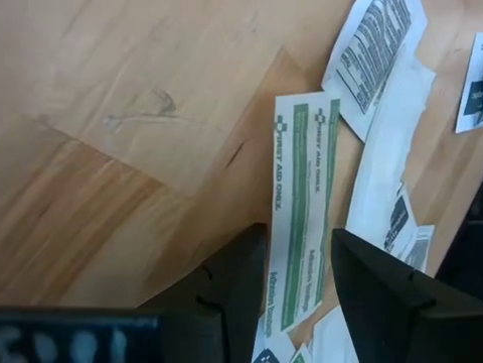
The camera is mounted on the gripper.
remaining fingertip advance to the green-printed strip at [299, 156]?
Roughly 0.006 m
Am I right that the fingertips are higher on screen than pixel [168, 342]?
Yes
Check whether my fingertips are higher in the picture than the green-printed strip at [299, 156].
No
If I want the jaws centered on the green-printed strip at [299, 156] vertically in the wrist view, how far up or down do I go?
Up: 0.028 m
